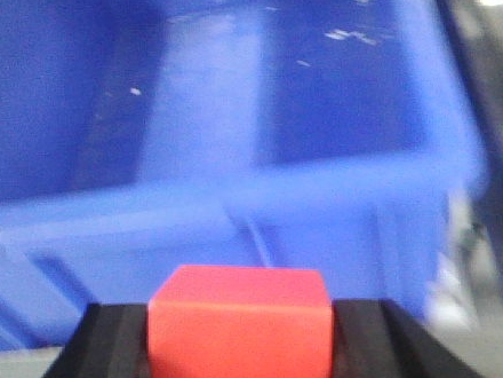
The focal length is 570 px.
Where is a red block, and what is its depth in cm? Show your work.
Location: (240, 337)
Edge pixels: (150, 371), (330, 377)
Size in pixels = √((330 - 150)² + (377 - 371)²) = 180 px
Actual size ≈ 3.2 cm
Distance = focal length × actual size / size in pixels = 570 × 3.2 / 180 = 10.1 cm
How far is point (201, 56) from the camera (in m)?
0.654
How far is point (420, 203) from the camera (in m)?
0.285
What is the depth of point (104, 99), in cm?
64.2
